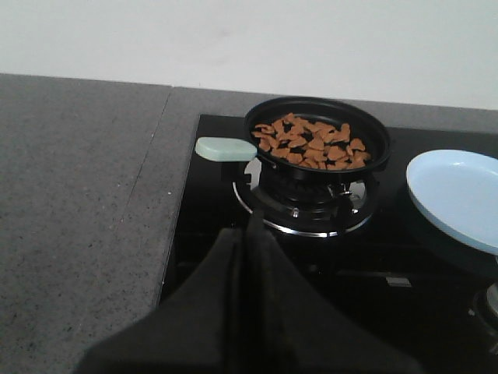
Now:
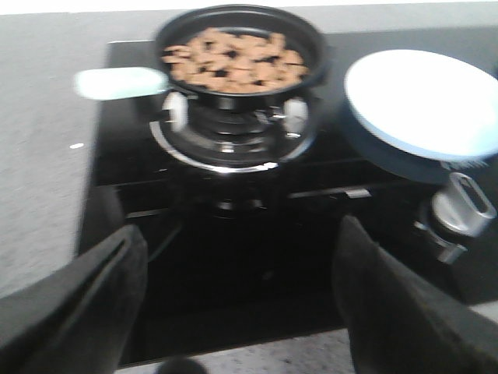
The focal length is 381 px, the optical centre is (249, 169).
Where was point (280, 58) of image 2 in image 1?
[348, 144]
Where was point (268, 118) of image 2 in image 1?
[335, 193]
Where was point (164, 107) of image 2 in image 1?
[246, 171]
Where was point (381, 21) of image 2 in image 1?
[439, 122]
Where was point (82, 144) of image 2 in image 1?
[175, 192]
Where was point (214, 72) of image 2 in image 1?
[292, 149]
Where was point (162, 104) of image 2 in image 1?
[244, 168]
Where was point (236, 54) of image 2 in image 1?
[312, 136]
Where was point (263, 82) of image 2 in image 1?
[333, 162]
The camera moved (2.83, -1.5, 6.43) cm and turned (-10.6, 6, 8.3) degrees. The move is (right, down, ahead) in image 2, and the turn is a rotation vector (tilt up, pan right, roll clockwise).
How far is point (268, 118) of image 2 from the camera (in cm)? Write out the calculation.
Same point in image 1: (335, 193)
Lens distortion: small
With the camera's turn undone = (335, 193) rotated by (10.6, -6, -8.3) degrees = (292, 113)
Parallax in x = 292 − 268 = 24 px
Pixels from centre = 292 − 249 = 43 px
Depth = (focal length × move right − pixels from centre × move ahead) ÷ parallax = (381 × 2.83 − 43 × 6.43) ÷ 24 = (1078.23 − 276.49) ÷ 24 = 801.74 ÷ 24 = 33.4 cm
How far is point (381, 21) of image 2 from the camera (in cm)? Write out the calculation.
Same point in image 1: (439, 122)
Lens distortion: small
With the camera's turn undone = (439, 122) rotated by (10.6, -6, -8.3) degrees = (385, 27)
Parallax in y = 27 − 21 = 6 px, too small to triangulate
Depth ≈ 61.2 cm
